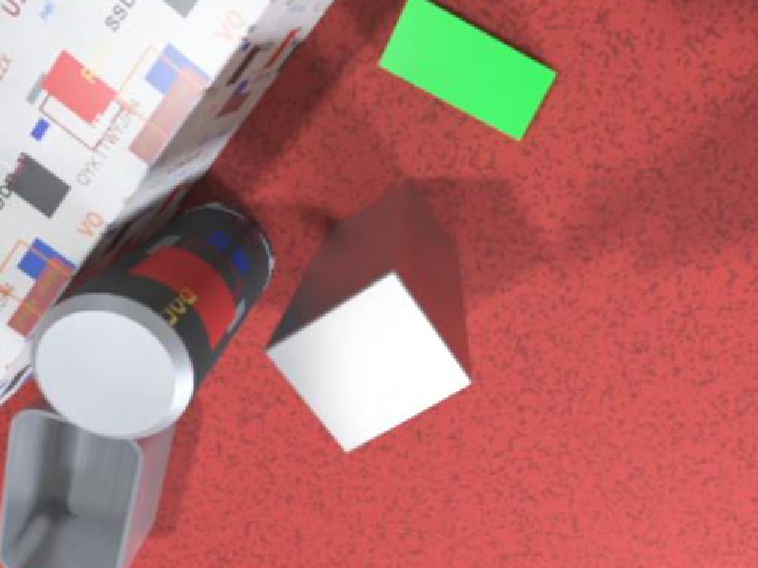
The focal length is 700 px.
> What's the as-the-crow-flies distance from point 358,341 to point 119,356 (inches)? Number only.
3
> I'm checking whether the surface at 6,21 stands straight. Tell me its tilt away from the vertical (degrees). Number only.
90
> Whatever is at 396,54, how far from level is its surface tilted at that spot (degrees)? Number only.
0
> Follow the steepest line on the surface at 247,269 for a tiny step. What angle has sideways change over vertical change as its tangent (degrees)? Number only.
0
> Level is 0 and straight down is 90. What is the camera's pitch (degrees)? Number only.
70
